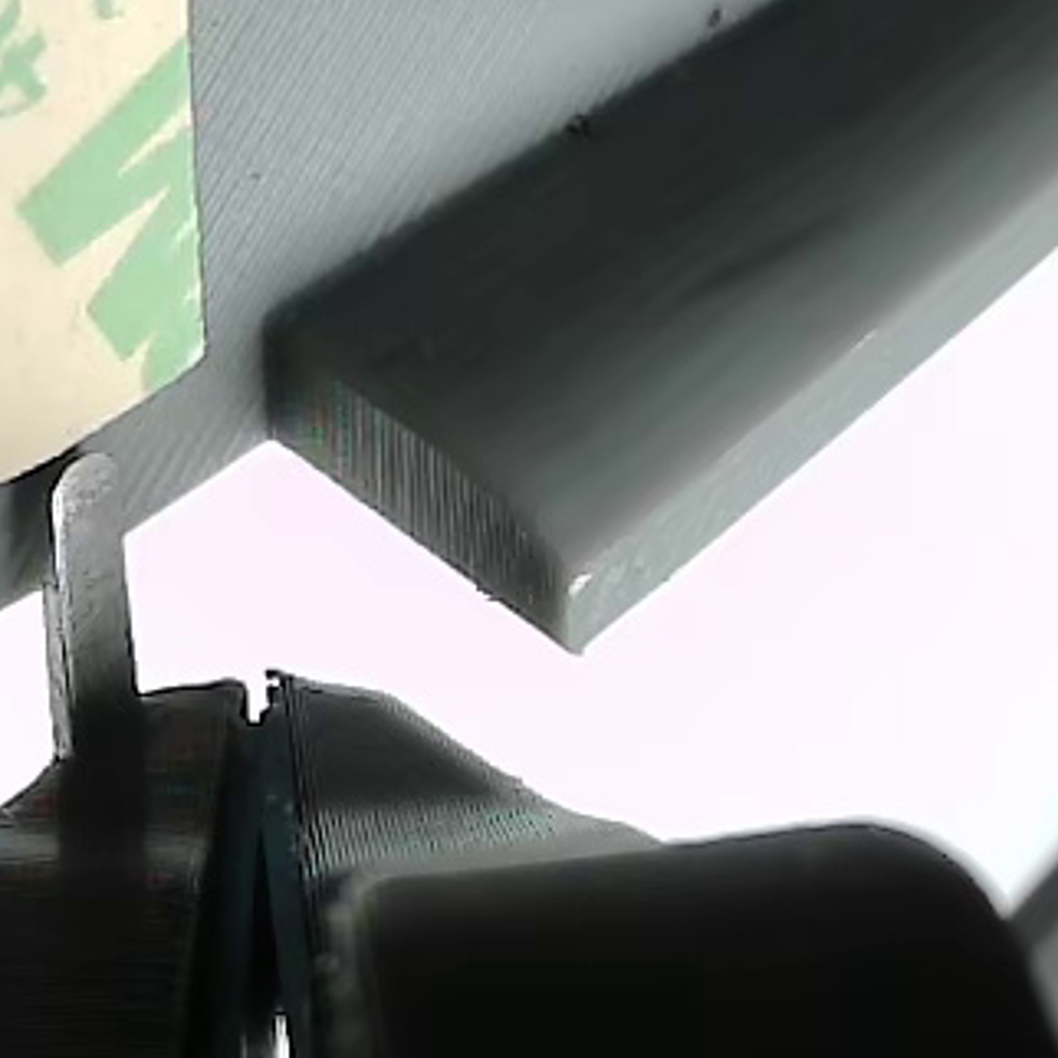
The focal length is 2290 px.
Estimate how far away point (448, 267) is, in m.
0.116
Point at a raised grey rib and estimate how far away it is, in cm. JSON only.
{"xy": [793, 205], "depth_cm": 12.3}
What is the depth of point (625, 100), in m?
0.128
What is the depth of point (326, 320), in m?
0.113
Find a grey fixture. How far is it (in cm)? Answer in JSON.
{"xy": [369, 11], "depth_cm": 10.7}
